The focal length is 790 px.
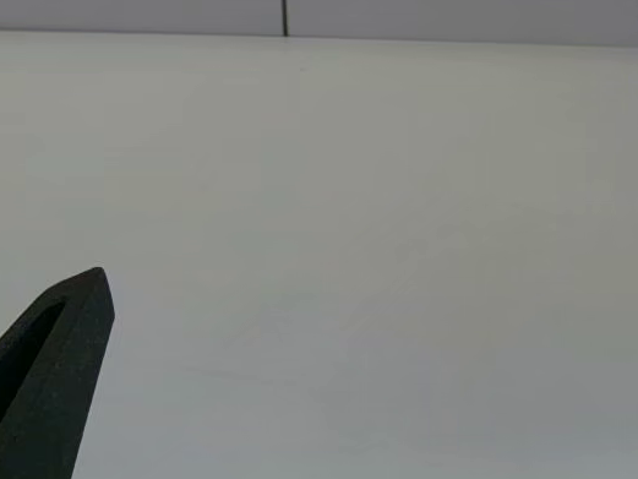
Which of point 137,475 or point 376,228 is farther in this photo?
point 376,228

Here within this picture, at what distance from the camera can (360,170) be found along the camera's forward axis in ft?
1.776

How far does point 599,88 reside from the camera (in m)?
0.633

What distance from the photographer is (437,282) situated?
1.472ft

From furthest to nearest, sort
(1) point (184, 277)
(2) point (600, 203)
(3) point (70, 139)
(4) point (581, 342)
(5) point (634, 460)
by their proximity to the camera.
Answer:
(3) point (70, 139) > (2) point (600, 203) > (1) point (184, 277) > (4) point (581, 342) > (5) point (634, 460)

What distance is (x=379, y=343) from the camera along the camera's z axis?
1.344 feet

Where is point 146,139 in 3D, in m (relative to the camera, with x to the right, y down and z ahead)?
(-0.123, -0.070, 0.581)

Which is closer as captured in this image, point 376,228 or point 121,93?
point 376,228

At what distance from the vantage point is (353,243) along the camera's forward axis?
1.566 ft

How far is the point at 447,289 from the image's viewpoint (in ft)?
1.452

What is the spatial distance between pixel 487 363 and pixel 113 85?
1.307 feet

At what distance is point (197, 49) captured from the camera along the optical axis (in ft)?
2.293

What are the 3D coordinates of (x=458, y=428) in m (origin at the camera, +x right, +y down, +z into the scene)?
(0.066, 0.089, 0.363)

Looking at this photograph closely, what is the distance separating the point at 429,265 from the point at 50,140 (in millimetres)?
295

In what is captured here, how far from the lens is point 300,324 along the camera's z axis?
0.423m

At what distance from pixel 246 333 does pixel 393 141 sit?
216 mm

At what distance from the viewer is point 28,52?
699 mm

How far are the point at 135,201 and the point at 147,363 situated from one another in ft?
0.483

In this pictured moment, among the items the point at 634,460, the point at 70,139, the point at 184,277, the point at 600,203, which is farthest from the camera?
the point at 70,139

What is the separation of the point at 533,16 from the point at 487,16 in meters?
0.038

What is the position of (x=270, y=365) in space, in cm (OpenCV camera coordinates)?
(-2.5, 6.5, 39.8)

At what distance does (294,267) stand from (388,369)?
3.78 inches

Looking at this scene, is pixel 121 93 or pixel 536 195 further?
pixel 121 93
